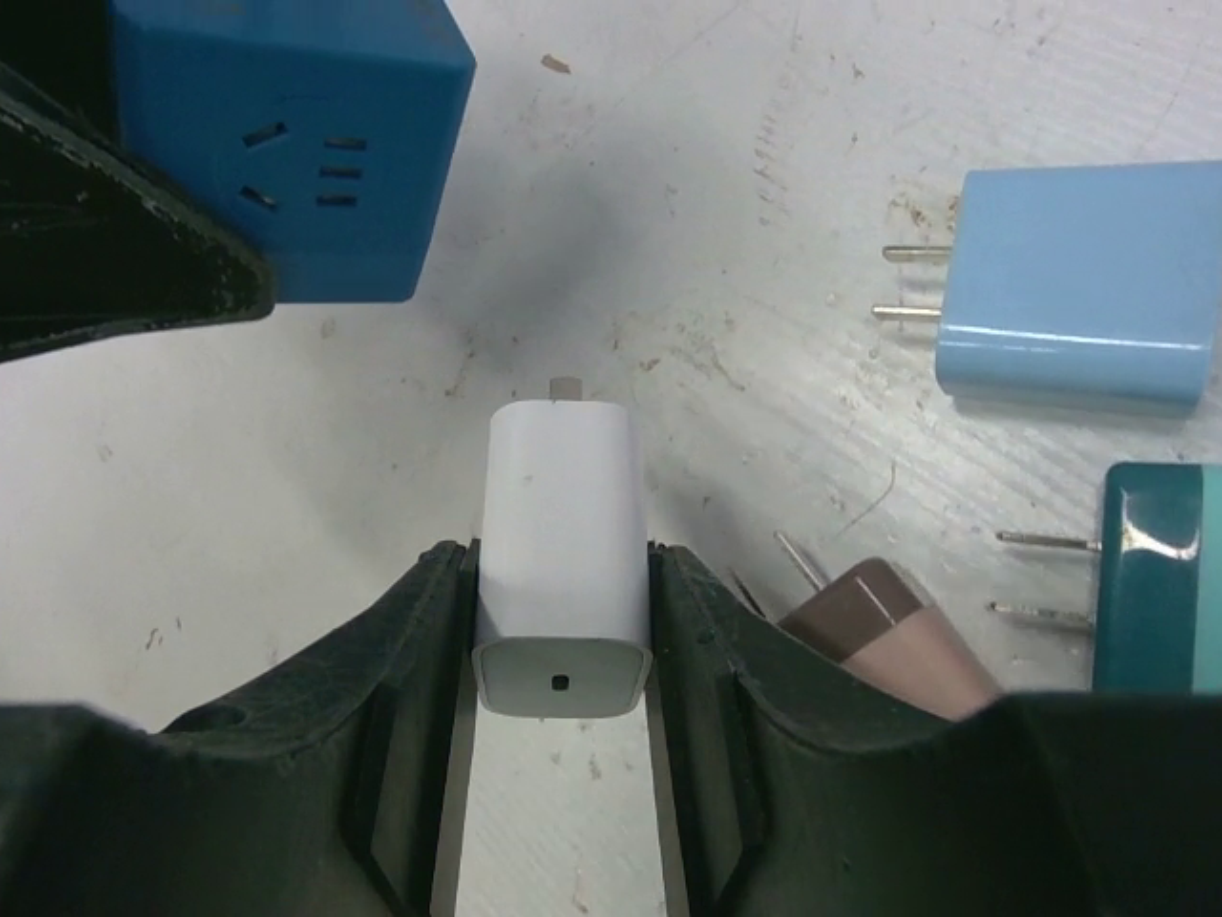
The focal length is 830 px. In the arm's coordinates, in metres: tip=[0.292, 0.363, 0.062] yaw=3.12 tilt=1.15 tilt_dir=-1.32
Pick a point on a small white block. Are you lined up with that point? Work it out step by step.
Small white block: at (562, 516)
Going straight down, the gripper lands at: (684, 575)
Offset right in the image ~ 0.012 m, after correcting for the viewing angle (in raw pixels, the point is left of the landing spot)
Offset up in the image ~ 0.004 m
Image right, in the arm's axes = (cos(yaw), sin(yaw)) = (cos(3.12), sin(3.12)) = (-1.000, 0.022)
Image up, in the arm's axes = (-sin(yaw), cos(yaw)) = (-0.022, -1.000)
Move = offset right * image right + offset up * image up = 0.012 * (-1.000, 0.022) + 0.004 * (-0.022, -1.000) = (-0.012, -0.004) m
New position = tip + move = (0.292, 0.363) + (-0.012, -0.004) = (0.280, 0.359) m
Distance to move = sqrt((-0.012)**2 + (-0.004)**2) = 0.013 m
Lined up (within 0.02 m)? 0.013 < 0.02, so yes
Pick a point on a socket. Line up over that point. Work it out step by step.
Socket: at (308, 134)
Going straight down, the gripper lands at: (684, 575)
Offset right in the image ~ -0.030 m
Offset up in the image ~ 0.072 m
Image right, in the arm's axes = (cos(yaw), sin(yaw)) = (cos(3.12), sin(3.12)) = (-1.000, 0.022)
Image up, in the arm's axes = (-sin(yaw), cos(yaw)) = (-0.022, -1.000)
Move = offset right * image right + offset up * image up = -0.030 * (-1.000, 0.022) + 0.072 * (-0.022, -1.000) = (0.028, -0.073) m
New position = tip + move = (0.292, 0.363) + (0.028, -0.073) = (0.320, 0.290) m
Distance to move = sqrt(0.028**2 + (-0.073)**2) = 0.078 m
Lined up before moving (within 0.02 m)? 0.078 >= 0.02, so no
